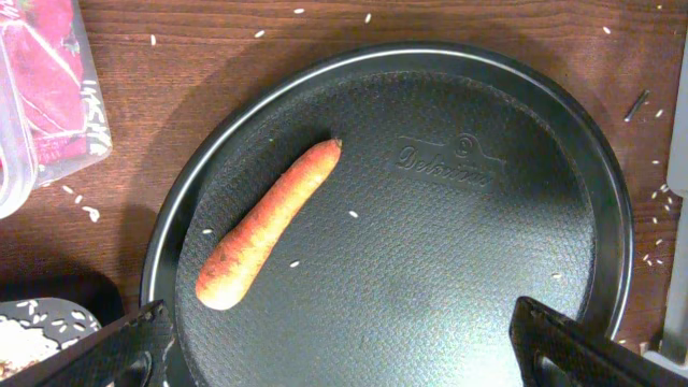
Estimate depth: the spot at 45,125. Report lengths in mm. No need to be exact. Roughly 190 mm from the viewpoint.
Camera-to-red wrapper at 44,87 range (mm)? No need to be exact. Approximately 187 mm.
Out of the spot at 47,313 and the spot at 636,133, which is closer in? It's the spot at 47,313.
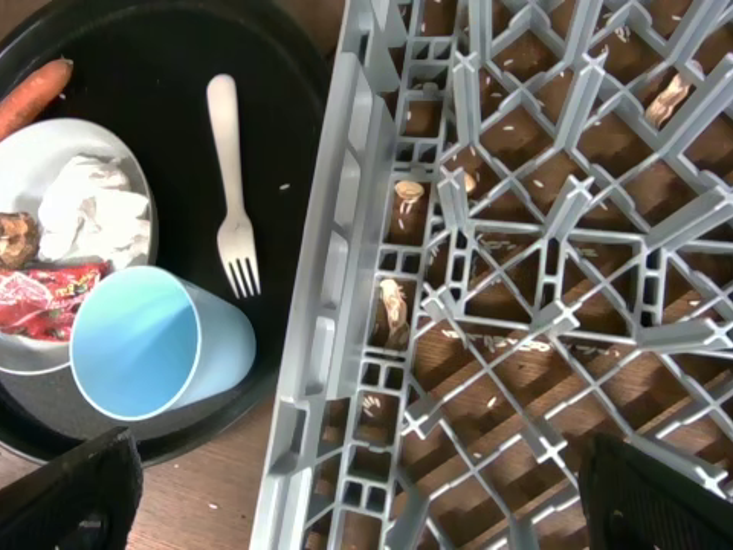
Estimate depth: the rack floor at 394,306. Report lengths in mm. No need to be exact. Roughly 300 mm from the viewpoint.
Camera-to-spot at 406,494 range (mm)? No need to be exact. Approximately 276 mm.
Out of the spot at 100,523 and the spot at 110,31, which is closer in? It's the spot at 100,523.
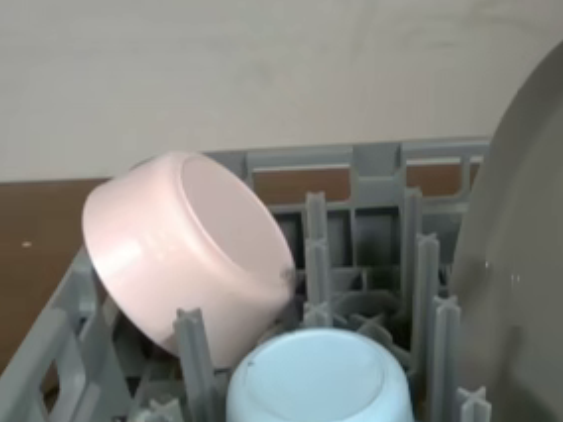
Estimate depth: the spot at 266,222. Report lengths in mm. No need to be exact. Roughly 361 mm from the viewpoint.
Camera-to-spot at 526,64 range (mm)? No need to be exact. Approximately 580 mm.
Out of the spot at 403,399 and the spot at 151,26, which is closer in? It's the spot at 403,399.
